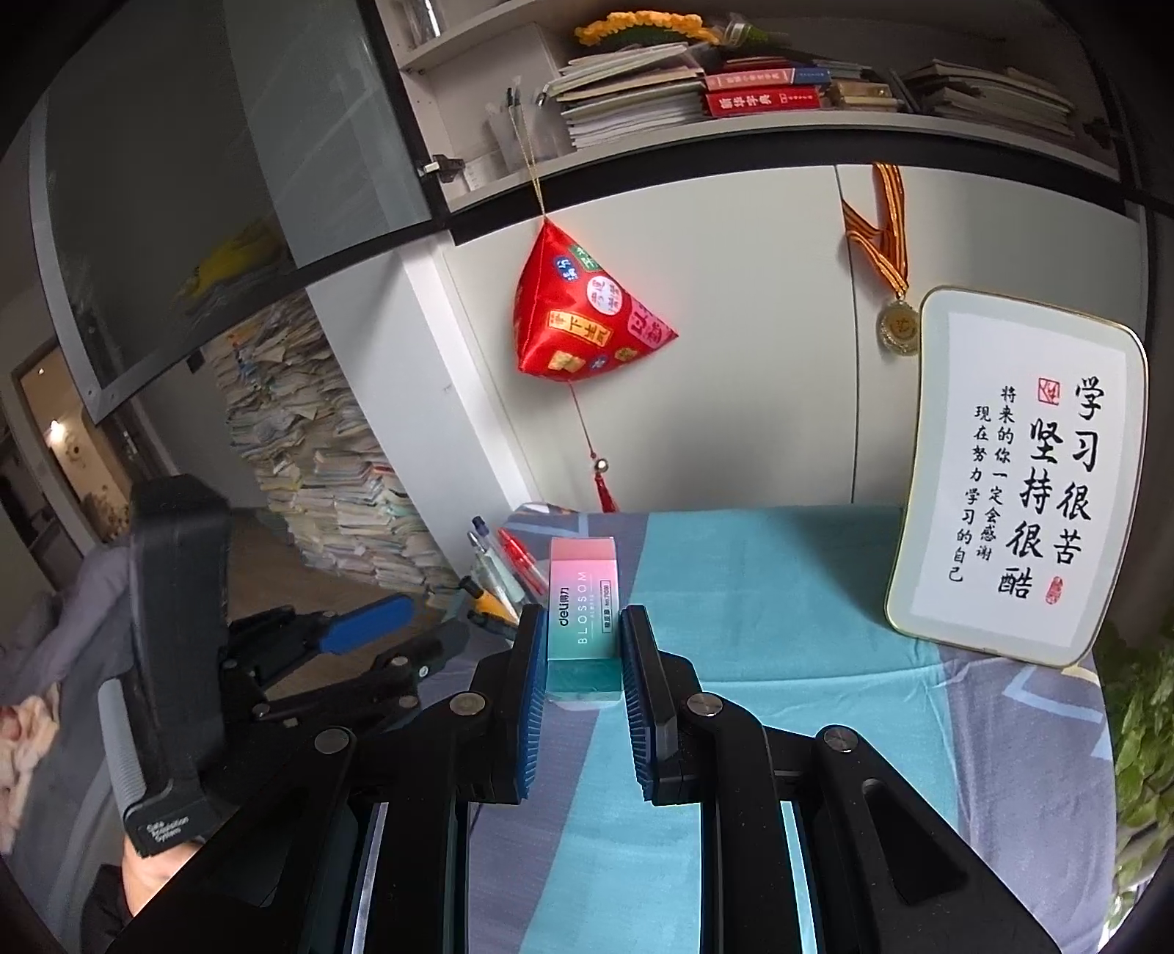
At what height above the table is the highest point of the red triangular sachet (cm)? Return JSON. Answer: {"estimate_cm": 25.7}
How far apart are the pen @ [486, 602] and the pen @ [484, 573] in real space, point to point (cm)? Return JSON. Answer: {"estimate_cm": 1.7}
